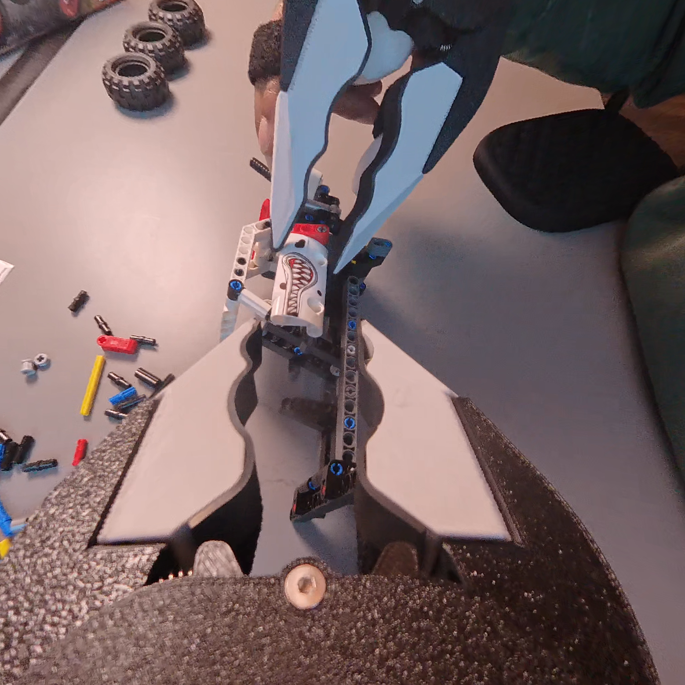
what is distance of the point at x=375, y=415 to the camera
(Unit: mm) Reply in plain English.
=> The distance between the lens and the point at x=375, y=415 is 103 millimetres.
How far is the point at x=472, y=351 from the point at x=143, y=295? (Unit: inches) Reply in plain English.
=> The 3D distance between the point at x=472, y=351 and the point at x=143, y=295 comes to 9.5 inches.
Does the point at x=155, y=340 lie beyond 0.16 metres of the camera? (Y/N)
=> Y
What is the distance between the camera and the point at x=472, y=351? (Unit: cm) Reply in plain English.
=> The point at x=472, y=351 has a depth from the camera of 26.5 centimetres.
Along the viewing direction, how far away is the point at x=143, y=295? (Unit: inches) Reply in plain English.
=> In camera coordinates, the point at x=143, y=295 has a depth of 9.7 inches.
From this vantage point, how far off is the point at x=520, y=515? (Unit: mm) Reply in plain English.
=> The point at x=520, y=515 sits 67 millimetres from the camera.
